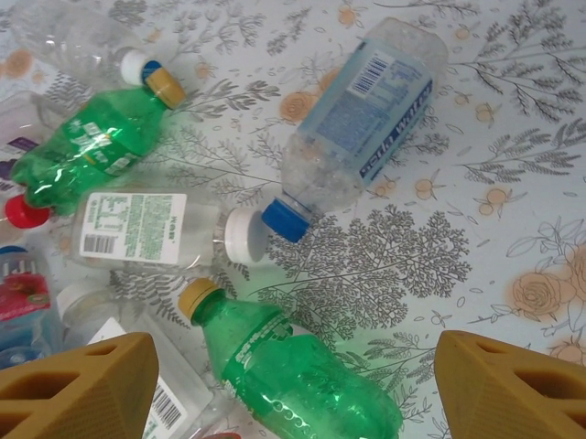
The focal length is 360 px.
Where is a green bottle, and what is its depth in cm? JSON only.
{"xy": [293, 366], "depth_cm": 20.8}
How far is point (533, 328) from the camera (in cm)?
22.3
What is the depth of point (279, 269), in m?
0.277
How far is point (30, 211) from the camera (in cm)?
32.4
